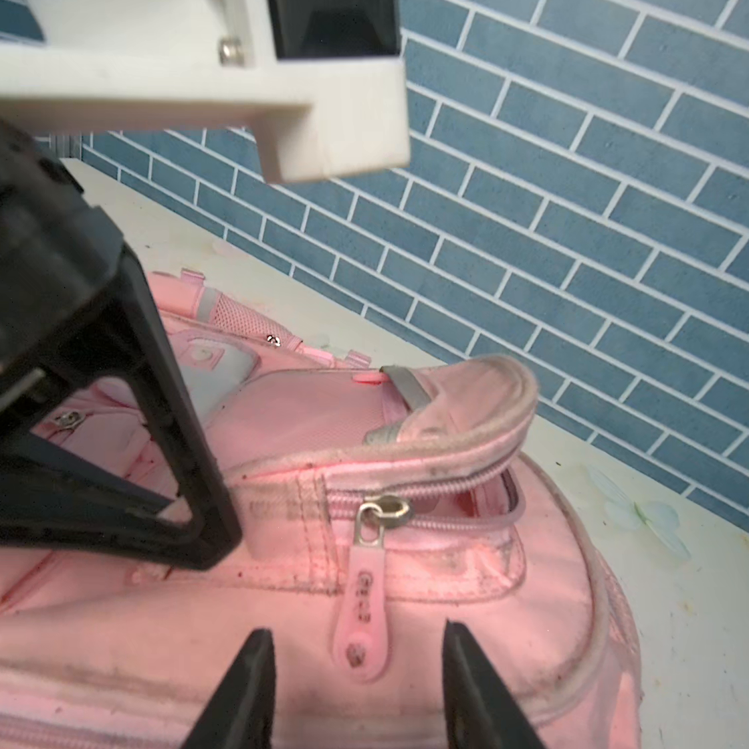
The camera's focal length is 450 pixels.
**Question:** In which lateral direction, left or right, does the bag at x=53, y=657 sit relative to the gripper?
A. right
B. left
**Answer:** B

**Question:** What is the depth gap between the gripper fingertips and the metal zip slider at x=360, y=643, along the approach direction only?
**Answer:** 1.3 centimeters

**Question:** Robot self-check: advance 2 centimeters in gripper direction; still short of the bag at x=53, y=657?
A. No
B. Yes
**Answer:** A

